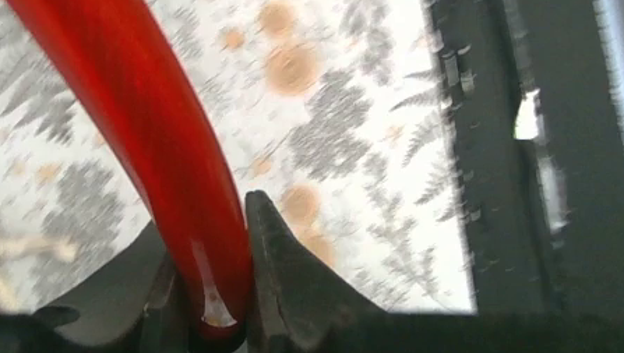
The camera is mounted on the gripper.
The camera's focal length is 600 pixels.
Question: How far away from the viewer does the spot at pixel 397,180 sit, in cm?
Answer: 46.4 centimetres

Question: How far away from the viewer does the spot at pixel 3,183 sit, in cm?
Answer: 47.8 centimetres

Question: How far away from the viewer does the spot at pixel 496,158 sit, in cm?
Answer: 46.1 centimetres

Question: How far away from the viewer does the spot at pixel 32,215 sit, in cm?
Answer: 47.7 centimetres

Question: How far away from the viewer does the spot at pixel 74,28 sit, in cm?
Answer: 6.0 centimetres

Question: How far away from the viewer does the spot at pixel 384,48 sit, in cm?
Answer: 46.7 centimetres

